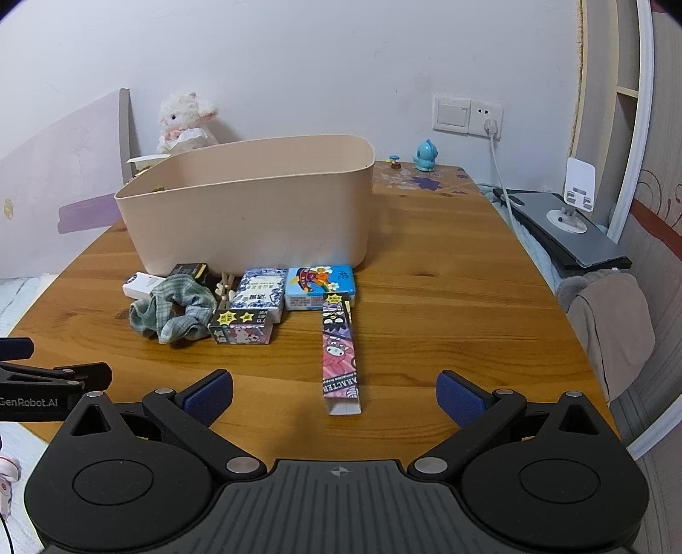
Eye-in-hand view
closest to cam between the star-marked box seen at (230,326) and the small blue figurine seen at (425,158)?
the star-marked box
Say the depth of the long cartoon-printed box seen at (339,376).
8.5 inches
How much is the width of the star-marked box seen at (230,326)?
1.2 inches
Find the true width of the long cartoon-printed box seen at (339,376).
0.9 inches
